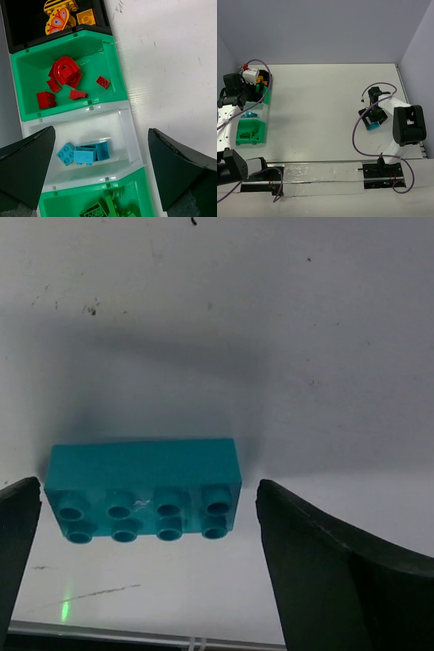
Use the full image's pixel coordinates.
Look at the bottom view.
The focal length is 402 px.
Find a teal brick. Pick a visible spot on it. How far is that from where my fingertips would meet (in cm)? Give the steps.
Where the fingertips would meet: at (146, 487), depth ≈ 14.9 cm
Teal brick: at (140, 469), depth ≈ 13.2 cm
Forward = object depth - fingertip depth = 13.2 - 14.9 = -1.7 cm
Right of the fingertips ≈ -0.1 cm
Down from the fingertips ≈ -0.8 cm
Total distance = √(forward² + right² + down²) = √((-1.7)² + (-0.1)² + (-0.8)²) = 1.9 cm
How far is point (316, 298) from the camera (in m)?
0.10
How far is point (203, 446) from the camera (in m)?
0.14
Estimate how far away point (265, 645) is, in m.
0.34
